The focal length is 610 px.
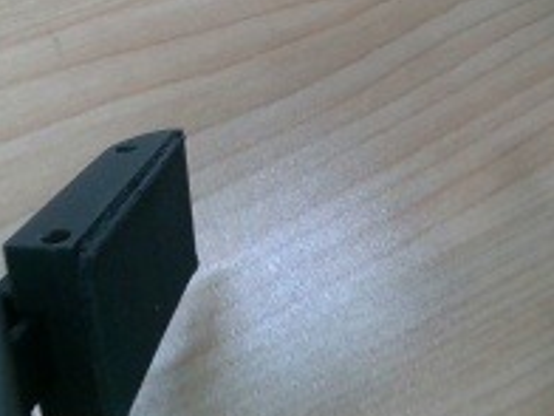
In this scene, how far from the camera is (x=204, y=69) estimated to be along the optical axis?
146 millimetres

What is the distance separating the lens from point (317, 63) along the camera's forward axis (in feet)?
0.479

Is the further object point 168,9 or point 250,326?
point 168,9

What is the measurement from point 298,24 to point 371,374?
86mm

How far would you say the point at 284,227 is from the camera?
0.420 feet

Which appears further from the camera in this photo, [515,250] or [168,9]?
[168,9]

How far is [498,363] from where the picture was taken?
114 millimetres

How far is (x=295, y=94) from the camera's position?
0.142m

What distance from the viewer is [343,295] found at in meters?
0.122

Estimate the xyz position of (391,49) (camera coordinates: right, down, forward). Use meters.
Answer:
(0.028, -0.039, 0.147)

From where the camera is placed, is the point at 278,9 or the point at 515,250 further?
the point at 278,9

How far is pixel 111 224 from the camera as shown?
0.078 meters

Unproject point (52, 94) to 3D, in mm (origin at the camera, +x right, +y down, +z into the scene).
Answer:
(-49, -25, 143)

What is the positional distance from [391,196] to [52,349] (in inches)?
3.00

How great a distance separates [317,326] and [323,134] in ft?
0.143

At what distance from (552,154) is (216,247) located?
0.257ft

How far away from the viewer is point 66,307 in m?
0.074

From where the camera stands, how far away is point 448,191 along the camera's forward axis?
13.0cm

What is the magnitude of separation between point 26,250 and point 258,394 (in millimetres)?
56

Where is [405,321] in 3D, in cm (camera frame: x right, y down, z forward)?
(2.5, 2.2, 11.9)
